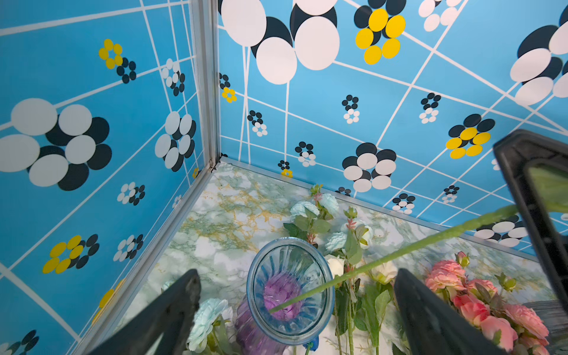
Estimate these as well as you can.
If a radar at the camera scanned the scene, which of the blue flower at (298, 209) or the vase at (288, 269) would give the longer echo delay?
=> the blue flower
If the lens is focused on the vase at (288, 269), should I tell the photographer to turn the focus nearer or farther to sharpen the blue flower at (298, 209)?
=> farther
